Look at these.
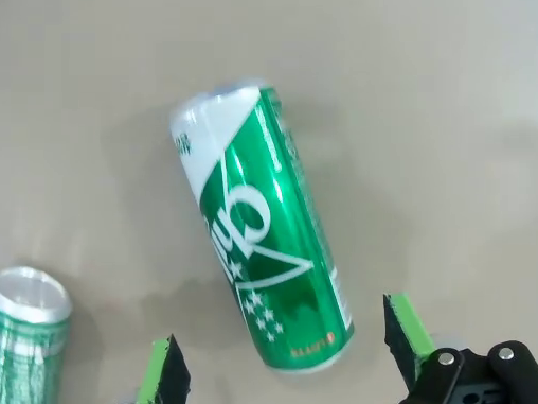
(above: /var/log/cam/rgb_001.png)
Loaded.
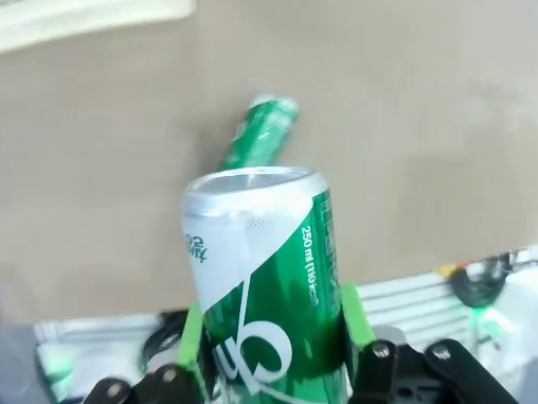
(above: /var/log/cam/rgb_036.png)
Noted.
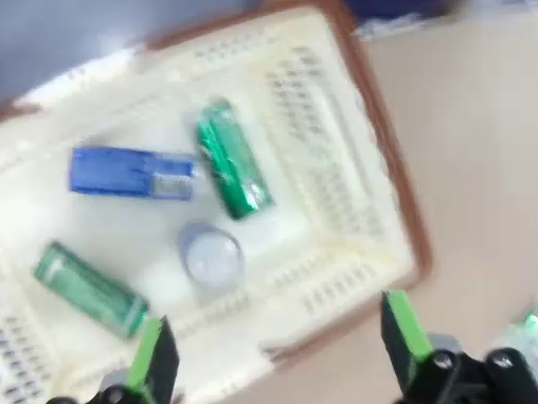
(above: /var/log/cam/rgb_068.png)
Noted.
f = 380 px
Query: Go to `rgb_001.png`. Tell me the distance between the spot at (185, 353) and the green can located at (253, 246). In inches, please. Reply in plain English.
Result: It's about 3.7 in.
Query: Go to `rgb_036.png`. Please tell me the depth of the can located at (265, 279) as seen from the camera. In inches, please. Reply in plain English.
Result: The depth is 4.6 in.
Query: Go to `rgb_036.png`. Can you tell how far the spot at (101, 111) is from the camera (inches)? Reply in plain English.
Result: I'd estimate 15.7 in.
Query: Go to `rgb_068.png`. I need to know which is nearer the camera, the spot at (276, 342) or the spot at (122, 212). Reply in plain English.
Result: It's the spot at (276, 342).
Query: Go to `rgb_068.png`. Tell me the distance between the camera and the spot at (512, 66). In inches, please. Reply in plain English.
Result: Around 25.4 in.
